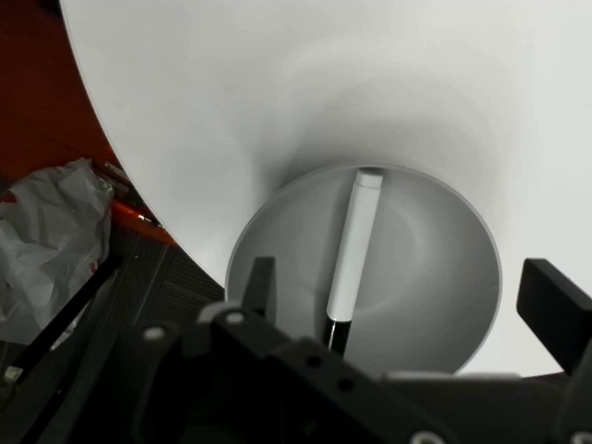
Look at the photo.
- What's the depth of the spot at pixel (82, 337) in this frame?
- Looks like 128.1 cm.
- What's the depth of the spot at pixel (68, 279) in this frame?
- Looks like 100.7 cm.
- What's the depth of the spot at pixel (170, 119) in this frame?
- Looks like 30.6 cm.
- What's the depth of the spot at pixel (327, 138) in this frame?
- Looks like 31.1 cm.
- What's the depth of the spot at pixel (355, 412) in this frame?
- Looks like 7.5 cm.
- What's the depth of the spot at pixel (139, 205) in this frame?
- Looks like 113.0 cm.
